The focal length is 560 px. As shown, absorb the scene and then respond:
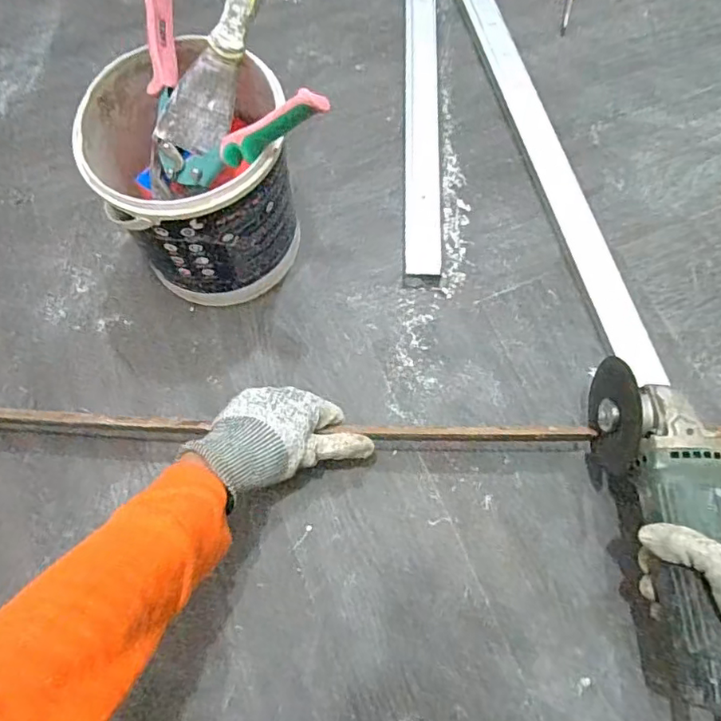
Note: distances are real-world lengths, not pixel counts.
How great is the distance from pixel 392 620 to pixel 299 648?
0.293 feet

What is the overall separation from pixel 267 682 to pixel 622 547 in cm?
35.5

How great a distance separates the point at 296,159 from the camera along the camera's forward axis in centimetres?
66.9

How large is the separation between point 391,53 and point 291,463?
551 millimetres

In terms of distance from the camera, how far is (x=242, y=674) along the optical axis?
506 mm

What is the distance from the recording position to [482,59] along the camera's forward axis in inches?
28.59

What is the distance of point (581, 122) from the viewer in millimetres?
699

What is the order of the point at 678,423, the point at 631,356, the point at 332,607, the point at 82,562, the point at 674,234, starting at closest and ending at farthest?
1. the point at 82,562
2. the point at 678,423
3. the point at 332,607
4. the point at 631,356
5. the point at 674,234

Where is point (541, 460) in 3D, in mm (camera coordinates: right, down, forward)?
(180, 101, 574)

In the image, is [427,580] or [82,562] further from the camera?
[427,580]

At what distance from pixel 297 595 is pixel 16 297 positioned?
1.482 ft

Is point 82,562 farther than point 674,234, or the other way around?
point 674,234

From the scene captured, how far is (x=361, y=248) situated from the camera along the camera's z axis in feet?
2.096

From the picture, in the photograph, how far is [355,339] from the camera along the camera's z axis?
611 millimetres

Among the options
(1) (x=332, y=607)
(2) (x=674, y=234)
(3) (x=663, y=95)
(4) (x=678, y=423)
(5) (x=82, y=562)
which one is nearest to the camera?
(5) (x=82, y=562)

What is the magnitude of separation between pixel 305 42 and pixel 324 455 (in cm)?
55.4

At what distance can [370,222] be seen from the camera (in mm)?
648

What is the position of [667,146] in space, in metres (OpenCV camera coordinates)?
(0.366, -0.256, 0.703)

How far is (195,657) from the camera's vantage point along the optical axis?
508 millimetres

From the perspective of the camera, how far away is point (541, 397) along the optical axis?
0.592 metres

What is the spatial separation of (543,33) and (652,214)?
282 millimetres

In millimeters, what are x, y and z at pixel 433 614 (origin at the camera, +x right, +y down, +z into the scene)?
(68, 238, 527)

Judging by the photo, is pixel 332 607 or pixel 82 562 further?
pixel 332 607
